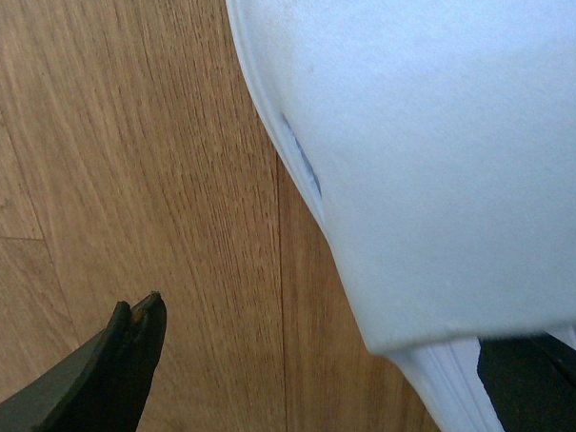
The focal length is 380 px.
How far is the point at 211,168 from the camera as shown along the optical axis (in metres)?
0.13

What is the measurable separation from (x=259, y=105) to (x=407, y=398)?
12.7cm

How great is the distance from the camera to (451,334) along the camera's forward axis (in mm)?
63

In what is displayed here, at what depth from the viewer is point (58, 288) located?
0.17m

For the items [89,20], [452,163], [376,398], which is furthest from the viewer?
[376,398]

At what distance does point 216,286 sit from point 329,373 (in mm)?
60

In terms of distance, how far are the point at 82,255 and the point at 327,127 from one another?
0.14 meters

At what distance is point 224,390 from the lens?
17.5 centimetres

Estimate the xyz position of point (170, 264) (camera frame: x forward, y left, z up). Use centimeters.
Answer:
(15.3, 4.7, -2.0)

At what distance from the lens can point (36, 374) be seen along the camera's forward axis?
0.20m

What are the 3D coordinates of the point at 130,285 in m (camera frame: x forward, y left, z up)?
(0.162, 0.068, -0.030)

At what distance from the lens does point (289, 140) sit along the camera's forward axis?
4.37 inches

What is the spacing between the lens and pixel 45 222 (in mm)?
158

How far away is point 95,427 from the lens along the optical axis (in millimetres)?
67

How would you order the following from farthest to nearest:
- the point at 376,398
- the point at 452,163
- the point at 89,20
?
the point at 376,398 → the point at 89,20 → the point at 452,163

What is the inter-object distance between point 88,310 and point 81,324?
0.037 feet

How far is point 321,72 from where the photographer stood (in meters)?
0.07

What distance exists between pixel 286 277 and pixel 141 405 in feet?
0.23

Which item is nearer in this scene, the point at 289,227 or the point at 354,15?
the point at 354,15

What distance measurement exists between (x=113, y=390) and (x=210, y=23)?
0.10m

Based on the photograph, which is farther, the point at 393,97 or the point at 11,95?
the point at 11,95

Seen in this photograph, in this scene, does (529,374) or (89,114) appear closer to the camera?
(529,374)

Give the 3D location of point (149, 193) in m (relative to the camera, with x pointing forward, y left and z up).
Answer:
(0.141, 0.052, 0.008)
